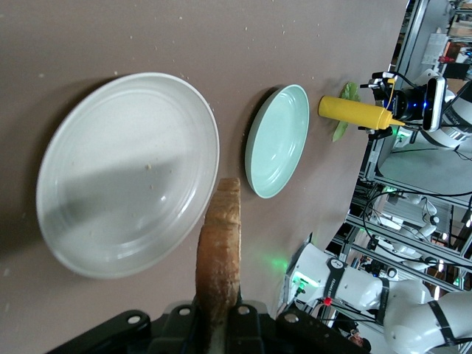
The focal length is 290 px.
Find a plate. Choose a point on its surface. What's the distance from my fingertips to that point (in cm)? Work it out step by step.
Where the fingertips would meet: at (220, 287), depth ≈ 16.4 cm
Plate: at (128, 169), depth ≈ 26.5 cm
Ahead = object depth - fingertip depth = 26.5 - 16.4 = 10.1 cm
Right of the fingertips ≈ -9.2 cm
Down from the fingertips ≈ -7.1 cm
Total distance = √(ahead² + right² + down²) = √(10.1² + (-9.2)² + (-7.1)²) = 15.4 cm
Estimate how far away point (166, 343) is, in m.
0.090
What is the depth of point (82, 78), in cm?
21.7
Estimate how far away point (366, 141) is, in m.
1.326
